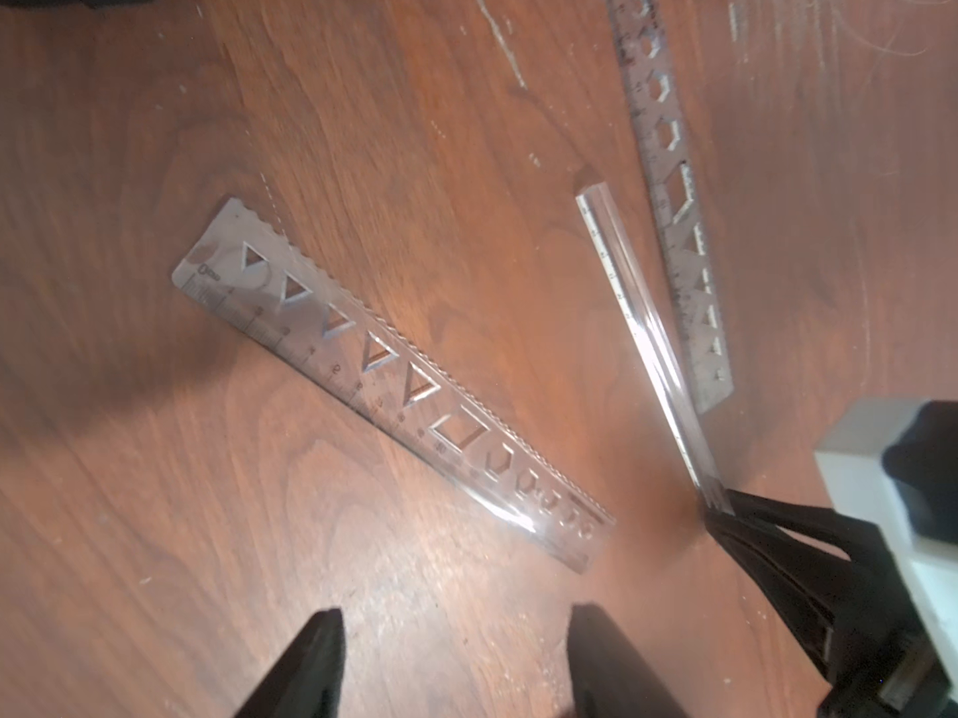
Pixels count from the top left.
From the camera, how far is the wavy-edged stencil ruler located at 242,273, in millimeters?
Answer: 143 mm
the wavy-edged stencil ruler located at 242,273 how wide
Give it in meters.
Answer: 0.031 m
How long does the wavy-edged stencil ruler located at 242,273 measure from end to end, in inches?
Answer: 8.2 in
